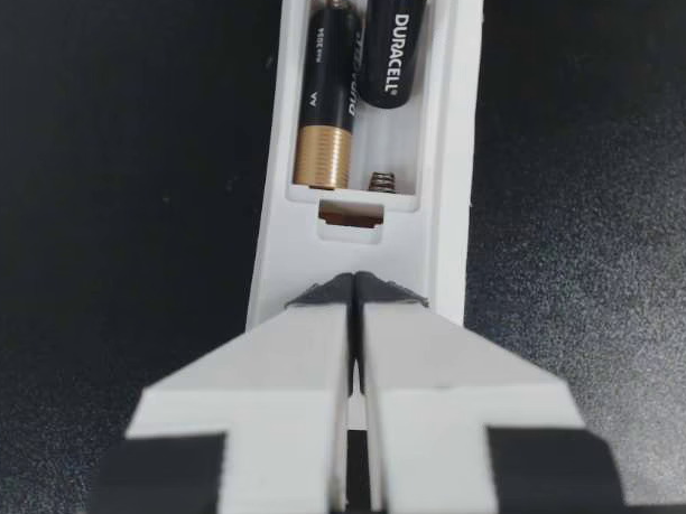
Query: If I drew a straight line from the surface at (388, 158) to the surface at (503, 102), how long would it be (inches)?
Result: about 1.7 inches
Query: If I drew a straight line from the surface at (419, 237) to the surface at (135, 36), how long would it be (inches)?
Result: about 4.2 inches
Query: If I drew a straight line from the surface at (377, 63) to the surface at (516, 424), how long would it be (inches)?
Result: about 4.9 inches
